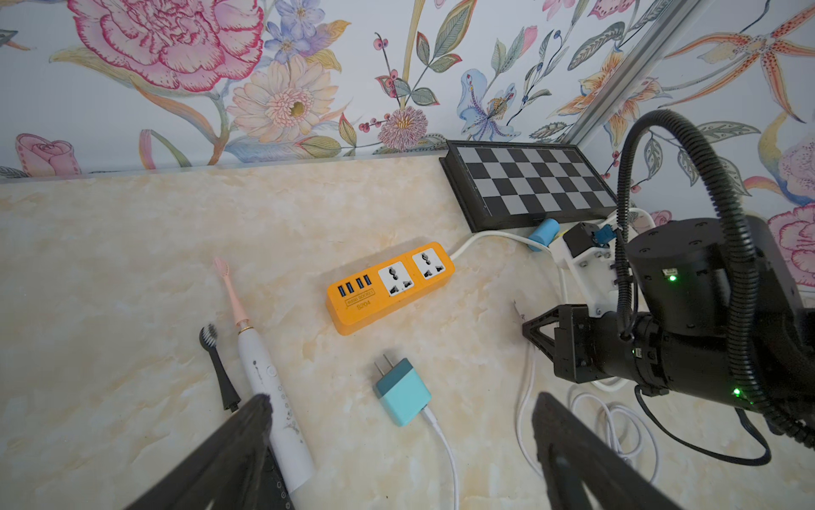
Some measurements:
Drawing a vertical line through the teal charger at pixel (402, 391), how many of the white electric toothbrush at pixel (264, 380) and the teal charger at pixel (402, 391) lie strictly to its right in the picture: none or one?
none
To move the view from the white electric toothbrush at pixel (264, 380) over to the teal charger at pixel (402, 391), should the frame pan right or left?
right
